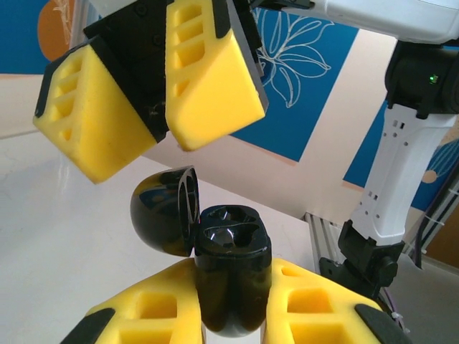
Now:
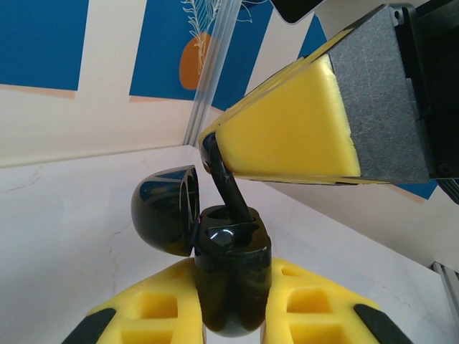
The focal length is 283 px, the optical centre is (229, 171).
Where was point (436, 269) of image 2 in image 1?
[306, 218]
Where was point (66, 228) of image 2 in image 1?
out of view
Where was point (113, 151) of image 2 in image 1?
out of view
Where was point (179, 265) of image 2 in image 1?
on the gripper
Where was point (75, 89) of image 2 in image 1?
out of view
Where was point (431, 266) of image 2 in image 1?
[303, 217]
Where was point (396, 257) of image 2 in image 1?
[275, 215]
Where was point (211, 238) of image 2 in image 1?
on the gripper
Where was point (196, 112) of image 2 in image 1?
hidden
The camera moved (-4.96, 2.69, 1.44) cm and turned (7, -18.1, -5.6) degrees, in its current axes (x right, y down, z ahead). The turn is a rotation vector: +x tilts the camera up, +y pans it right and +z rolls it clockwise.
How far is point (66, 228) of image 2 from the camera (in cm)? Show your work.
Same point in image 1: out of view, so can't triangulate
Estimated depth ≈ 37.3 cm
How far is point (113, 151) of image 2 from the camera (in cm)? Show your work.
Same point in image 1: out of view, so can't triangulate
Estimated depth ≈ 67.8 cm
